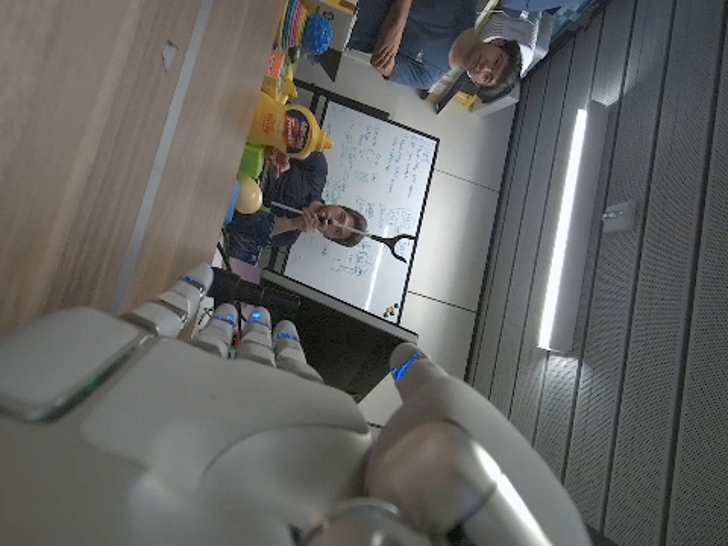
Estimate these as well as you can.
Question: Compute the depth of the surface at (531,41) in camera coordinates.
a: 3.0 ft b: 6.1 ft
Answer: b: 6.1 ft

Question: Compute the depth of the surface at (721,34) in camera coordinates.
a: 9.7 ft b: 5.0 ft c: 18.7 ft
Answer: b: 5.0 ft

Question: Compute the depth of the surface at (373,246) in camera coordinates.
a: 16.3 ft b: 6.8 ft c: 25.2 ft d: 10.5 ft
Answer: b: 6.8 ft

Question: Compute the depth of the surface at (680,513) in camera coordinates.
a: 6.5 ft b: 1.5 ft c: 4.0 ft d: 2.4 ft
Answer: c: 4.0 ft

